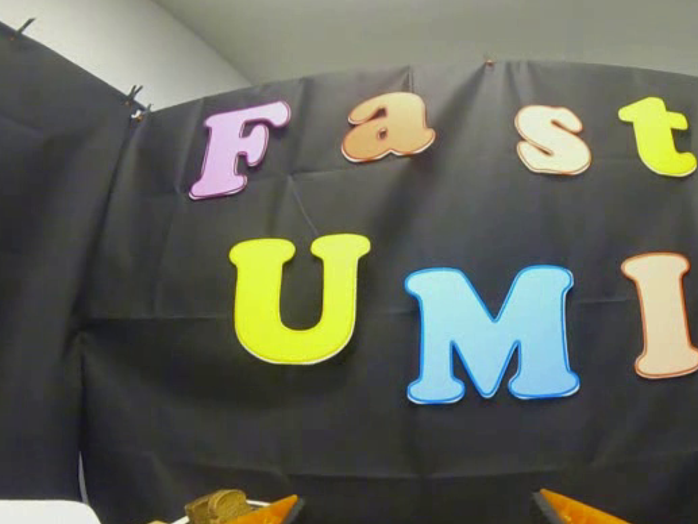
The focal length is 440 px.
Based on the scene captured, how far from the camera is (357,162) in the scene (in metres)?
1.116

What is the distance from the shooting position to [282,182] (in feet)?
3.791

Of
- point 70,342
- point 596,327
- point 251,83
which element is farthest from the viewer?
point 251,83

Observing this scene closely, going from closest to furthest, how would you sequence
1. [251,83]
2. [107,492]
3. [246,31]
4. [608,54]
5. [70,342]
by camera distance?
[107,492] < [70,342] < [608,54] < [246,31] < [251,83]

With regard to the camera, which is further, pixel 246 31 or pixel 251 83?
pixel 251 83

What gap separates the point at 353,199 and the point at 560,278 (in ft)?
1.759

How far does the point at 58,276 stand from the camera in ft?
3.851

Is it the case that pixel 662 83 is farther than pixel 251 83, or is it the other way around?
pixel 251 83

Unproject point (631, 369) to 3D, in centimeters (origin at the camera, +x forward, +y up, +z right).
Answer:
(75.7, -24.4, 59.2)

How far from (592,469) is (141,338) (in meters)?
1.170

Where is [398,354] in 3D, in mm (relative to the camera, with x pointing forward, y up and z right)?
(909, -223, 105)

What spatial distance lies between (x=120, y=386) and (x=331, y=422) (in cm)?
63.1

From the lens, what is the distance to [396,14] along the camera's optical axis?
253.3cm

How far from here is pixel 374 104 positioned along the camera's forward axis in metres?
1.185

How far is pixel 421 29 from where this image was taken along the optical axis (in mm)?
2634

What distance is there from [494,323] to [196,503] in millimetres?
697

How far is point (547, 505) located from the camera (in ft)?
0.359

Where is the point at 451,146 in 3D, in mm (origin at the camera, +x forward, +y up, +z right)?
(1072, 343, 253)

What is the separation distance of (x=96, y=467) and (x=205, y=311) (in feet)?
2.167

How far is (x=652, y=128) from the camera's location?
3.169ft

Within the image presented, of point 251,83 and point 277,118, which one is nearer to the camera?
point 277,118

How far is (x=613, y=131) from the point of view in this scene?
99.2cm

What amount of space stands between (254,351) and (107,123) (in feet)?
3.996
